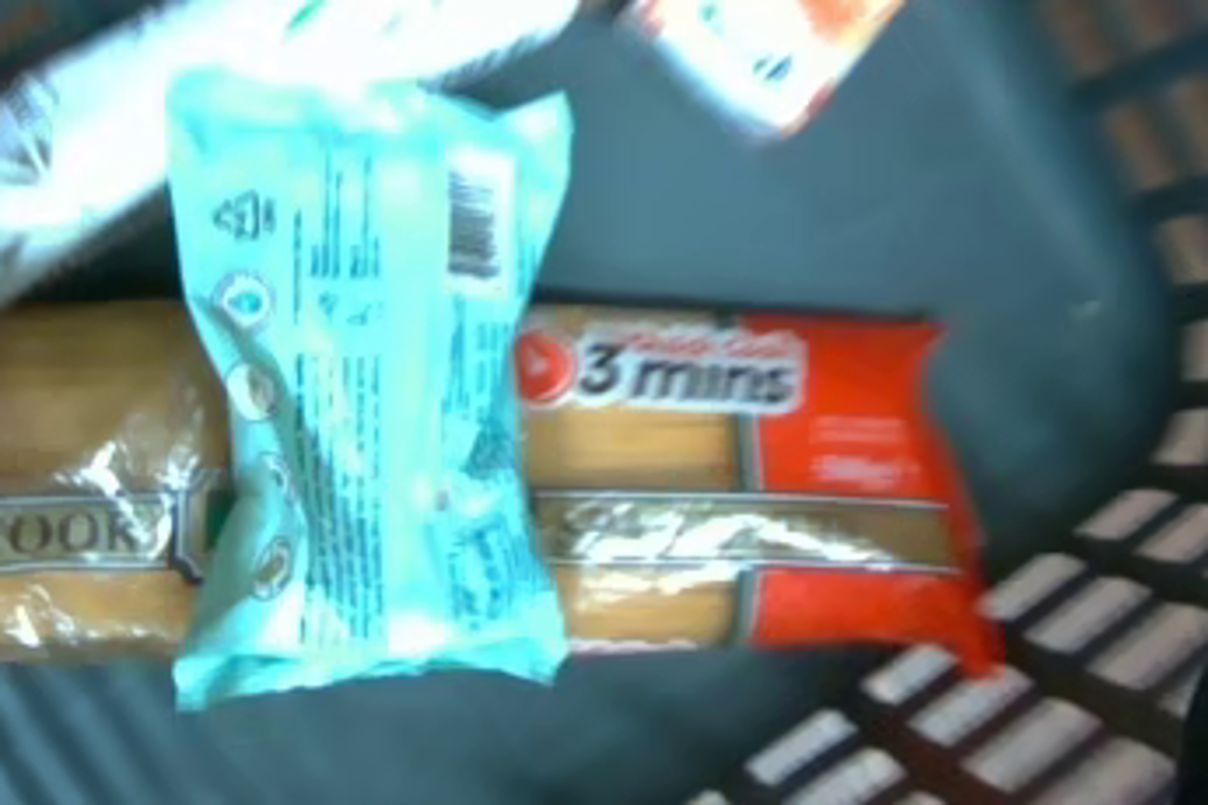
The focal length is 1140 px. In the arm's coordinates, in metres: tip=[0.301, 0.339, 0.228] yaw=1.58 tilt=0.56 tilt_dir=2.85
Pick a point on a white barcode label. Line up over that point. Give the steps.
White barcode label: pixel (481, 190)
Spot straight below the gripper: (432, 539)
Offset right in the image ~ 0.008 m
Offset up in the image ~ 0.069 m
Image right, in the arm's axes = (cos(yaw), sin(yaw)) = (cos(1.58), sin(1.58)) = (-0.009, 1.000)
Image up, in the arm's axes = (-sin(yaw), cos(yaw)) = (-1.000, -0.009)
Move = offset right * image right + offset up * image up = 0.008 * (-0.009, 1.000) + 0.069 * (-1.000, -0.009) = (-0.069, 0.007) m
Target = tip + move = (0.301, 0.339) + (-0.069, 0.007) = (0.232, 0.346) m
Length of the move = sqrt((-0.069)**2 + 0.007**2) = 0.069 m
Lined up already (within 0.02 m)? 0.069 >= 0.02, so no
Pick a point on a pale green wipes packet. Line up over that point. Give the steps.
Pale green wipes packet: pixel (365, 194)
Spot straight below the gripper: (432, 539)
Offset right in the image ~ -0.014 m
Offset up in the image ~ 0.067 m
Image right, in the arm's axes = (cos(yaw), sin(yaw)) = (cos(1.58), sin(1.58)) = (-0.009, 1.000)
Image up, in the arm's axes = (-sin(yaw), cos(yaw)) = (-1.000, -0.009)
Move = offset right * image right + offset up * image up = -0.014 * (-0.009, 1.000) + 0.067 * (-1.000, -0.009) = (-0.067, -0.015) m
Target = tip + move = (0.301, 0.339) + (-0.067, -0.015) = (0.234, 0.324) m
Length of the move = sqrt((-0.067)**2 + (-0.015)**2) = 0.069 m
Lined up already (within 0.02 m)? 0.069 >= 0.02, so no
